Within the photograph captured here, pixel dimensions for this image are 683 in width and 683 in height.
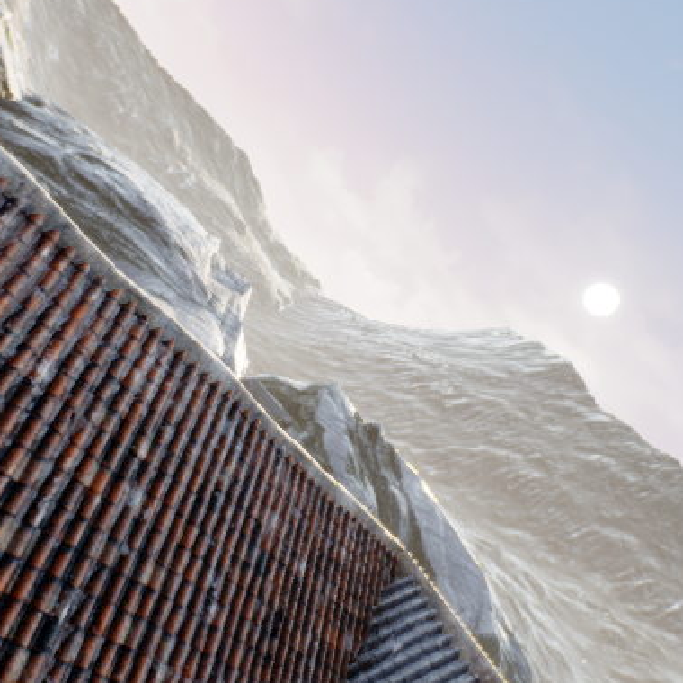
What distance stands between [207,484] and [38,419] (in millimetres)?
1893

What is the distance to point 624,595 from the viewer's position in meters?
78.0

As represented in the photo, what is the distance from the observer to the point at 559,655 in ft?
168

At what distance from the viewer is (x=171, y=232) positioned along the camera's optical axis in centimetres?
2238

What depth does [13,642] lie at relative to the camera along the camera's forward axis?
13.2 feet

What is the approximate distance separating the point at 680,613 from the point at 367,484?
7383cm

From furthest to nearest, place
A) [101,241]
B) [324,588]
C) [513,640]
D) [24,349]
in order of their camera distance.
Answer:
[513,640] > [101,241] > [324,588] > [24,349]

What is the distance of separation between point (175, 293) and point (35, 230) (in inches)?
668

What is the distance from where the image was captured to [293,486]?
6.97 metres

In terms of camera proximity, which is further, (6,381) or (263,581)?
(263,581)

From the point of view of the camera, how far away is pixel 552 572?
2991 inches

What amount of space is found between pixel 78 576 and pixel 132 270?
55.5 ft

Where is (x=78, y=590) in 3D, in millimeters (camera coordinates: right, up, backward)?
(-2014, -1867, -4480)

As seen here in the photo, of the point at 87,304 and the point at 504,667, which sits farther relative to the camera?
the point at 504,667

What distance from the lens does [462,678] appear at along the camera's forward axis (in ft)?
24.7

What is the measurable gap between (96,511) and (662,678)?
7321 centimetres

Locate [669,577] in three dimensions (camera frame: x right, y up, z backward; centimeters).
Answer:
(4397, -3136, -8301)

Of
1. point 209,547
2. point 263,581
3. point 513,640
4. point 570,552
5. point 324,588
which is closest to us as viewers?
point 209,547

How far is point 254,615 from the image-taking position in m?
6.12

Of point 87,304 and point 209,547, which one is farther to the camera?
point 209,547

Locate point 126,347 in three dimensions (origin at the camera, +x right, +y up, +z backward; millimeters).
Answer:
(-1941, -38, -5107)

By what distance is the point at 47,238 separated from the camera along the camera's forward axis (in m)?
4.56

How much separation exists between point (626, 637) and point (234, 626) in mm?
74635
